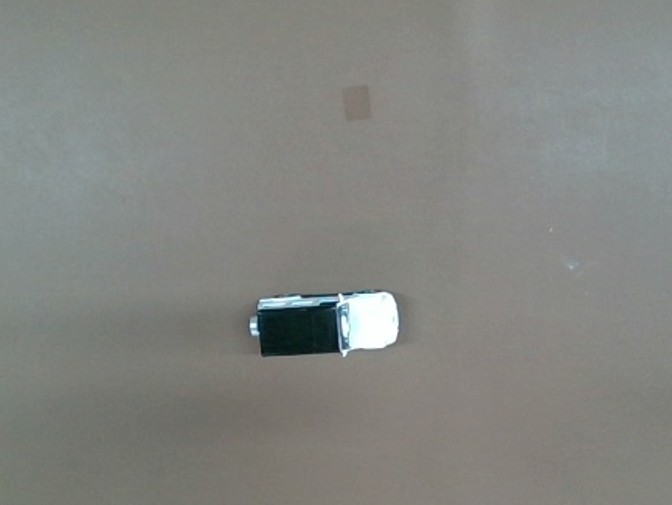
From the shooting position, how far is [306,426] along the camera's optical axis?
0.584 m

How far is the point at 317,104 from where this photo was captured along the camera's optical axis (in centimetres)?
55.8

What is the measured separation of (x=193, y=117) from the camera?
570 mm

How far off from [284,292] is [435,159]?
187mm

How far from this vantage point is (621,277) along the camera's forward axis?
1.777ft

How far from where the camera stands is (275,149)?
0.565 metres

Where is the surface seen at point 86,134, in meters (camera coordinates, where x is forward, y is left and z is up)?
(0.581, 0.231, 0.108)

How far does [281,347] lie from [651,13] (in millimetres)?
439

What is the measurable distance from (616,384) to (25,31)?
2.096 feet

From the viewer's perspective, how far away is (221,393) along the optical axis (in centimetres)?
59.0

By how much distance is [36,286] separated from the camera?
59.9cm

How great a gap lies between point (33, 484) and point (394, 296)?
421 mm

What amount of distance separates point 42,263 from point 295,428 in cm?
29.2

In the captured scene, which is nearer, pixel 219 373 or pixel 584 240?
pixel 584 240

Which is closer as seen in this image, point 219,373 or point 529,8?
point 529,8

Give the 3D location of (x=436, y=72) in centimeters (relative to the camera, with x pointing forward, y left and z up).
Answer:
(54.5, -9.0, 15.9)

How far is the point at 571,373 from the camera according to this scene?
1.815 ft

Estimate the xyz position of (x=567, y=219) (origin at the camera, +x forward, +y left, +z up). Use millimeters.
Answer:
(543, -212, 30)

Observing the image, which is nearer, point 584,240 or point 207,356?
point 584,240

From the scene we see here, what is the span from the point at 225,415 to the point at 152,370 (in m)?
0.084

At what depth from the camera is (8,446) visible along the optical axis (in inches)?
24.26
